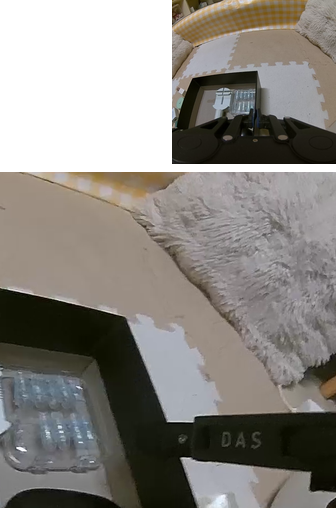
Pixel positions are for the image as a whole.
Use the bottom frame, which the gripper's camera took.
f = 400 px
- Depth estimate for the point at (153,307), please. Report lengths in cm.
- 46.3 cm
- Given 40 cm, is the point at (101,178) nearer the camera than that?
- Nope
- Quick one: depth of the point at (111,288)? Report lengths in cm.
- 43.6 cm
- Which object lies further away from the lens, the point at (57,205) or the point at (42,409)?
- The point at (57,205)
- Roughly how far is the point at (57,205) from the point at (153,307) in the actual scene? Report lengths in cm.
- 19.8 cm
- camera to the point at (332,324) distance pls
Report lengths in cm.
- 54.1 cm
